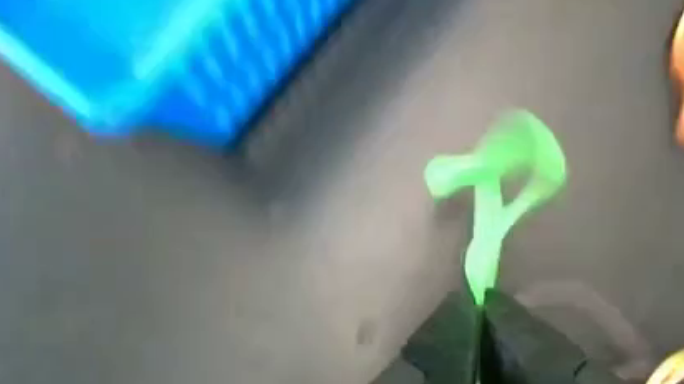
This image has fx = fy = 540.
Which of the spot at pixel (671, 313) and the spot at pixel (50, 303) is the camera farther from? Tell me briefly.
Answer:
The spot at pixel (50, 303) is more distant.
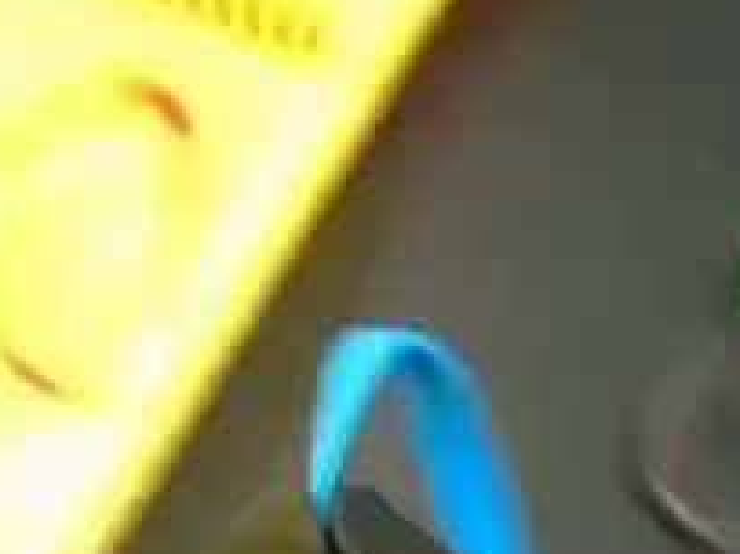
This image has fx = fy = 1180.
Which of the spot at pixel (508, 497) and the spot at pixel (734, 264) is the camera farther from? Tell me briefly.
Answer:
The spot at pixel (734, 264) is more distant.
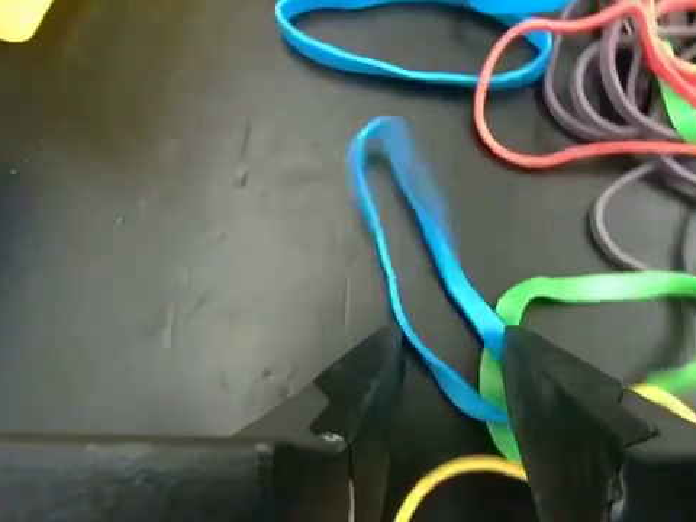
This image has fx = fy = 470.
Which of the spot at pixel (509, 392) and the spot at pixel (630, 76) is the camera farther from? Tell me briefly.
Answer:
The spot at pixel (630, 76) is more distant.
